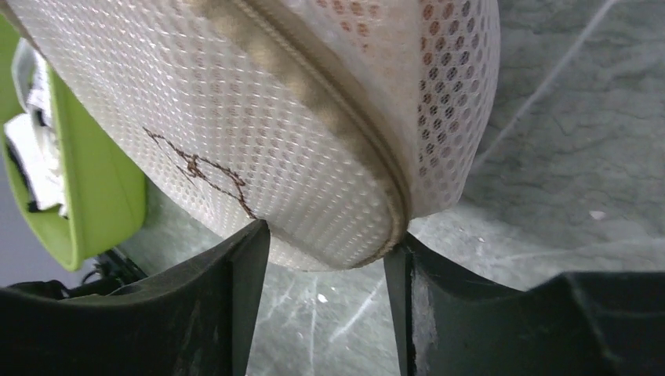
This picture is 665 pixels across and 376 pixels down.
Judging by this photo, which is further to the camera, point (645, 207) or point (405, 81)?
point (645, 207)

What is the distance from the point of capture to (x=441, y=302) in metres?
0.066

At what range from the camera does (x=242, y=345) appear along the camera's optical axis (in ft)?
0.359

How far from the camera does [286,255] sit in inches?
6.12

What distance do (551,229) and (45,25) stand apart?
21.1 cm

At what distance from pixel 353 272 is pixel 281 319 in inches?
3.81

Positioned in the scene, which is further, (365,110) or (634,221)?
(634,221)

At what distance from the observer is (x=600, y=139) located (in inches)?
5.14

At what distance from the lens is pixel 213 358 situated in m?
0.085

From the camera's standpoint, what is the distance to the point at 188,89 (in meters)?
0.091

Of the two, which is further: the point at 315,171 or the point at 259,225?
the point at 259,225

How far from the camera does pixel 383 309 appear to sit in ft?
0.690

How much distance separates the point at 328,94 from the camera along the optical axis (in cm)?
7.0

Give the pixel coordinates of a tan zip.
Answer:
(329, 113)

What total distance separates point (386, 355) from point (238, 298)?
147 mm

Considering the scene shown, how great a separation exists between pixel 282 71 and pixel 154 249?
41.6 cm

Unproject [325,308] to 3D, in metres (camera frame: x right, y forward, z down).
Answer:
(-0.009, 0.242, 0.087)

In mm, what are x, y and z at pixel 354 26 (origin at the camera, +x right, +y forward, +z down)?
(3, 67, -32)
